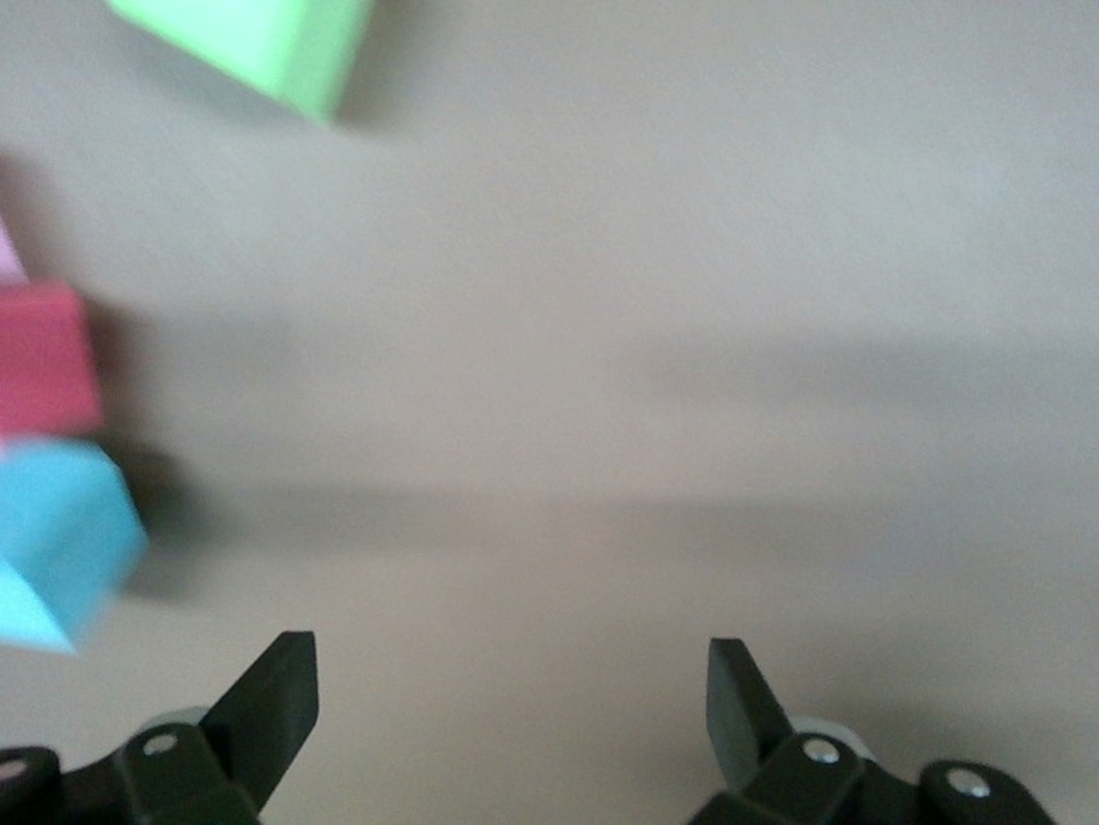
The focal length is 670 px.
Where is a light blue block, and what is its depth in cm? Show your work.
Location: (71, 525)
Opposite edges: (72, 442), (72, 652)
Apparent size = 652 − 442 = 210 px
Physical size ≈ 9.2 cm
Distance = focal length × physical size ÷ apparent size = 670 × 9.2 ÷ 210 = 29.4 cm
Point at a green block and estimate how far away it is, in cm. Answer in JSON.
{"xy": [292, 50], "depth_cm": 22.9}
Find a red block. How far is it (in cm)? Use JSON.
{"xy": [47, 368], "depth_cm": 27.9}
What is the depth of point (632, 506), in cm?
32.9
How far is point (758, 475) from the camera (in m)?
0.327
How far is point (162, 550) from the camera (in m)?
0.331
